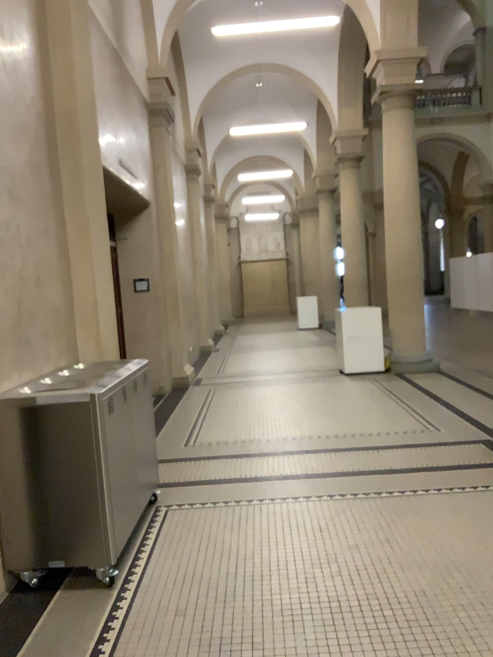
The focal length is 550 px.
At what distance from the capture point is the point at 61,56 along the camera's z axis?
13.4ft

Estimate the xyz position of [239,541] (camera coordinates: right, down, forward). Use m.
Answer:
(-0.05, 1.24, 3.17)

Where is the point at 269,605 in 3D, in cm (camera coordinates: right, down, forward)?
(10, 129, 255)

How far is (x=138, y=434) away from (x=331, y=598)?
4.98 feet

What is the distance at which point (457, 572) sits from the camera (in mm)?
2689

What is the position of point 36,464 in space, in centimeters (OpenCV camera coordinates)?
(-107, 70, 278)

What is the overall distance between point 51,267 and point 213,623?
2.43 m

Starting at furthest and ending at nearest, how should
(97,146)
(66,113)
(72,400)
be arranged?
(97,146)
(66,113)
(72,400)

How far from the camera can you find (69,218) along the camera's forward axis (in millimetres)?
4090

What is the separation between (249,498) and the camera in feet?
12.4

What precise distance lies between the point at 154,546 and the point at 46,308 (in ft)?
5.38

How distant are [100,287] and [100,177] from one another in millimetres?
938

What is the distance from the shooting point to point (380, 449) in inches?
177

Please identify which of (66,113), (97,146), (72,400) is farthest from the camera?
(97,146)

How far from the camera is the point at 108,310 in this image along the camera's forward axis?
14.5 ft

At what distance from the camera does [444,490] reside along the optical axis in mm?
3686

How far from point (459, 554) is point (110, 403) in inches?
78.6

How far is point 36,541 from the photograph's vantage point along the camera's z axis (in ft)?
9.28

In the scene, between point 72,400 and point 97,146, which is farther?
point 97,146

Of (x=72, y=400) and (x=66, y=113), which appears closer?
(x=72, y=400)

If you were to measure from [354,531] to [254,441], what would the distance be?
71.7 inches

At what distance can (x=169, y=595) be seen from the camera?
2.68m
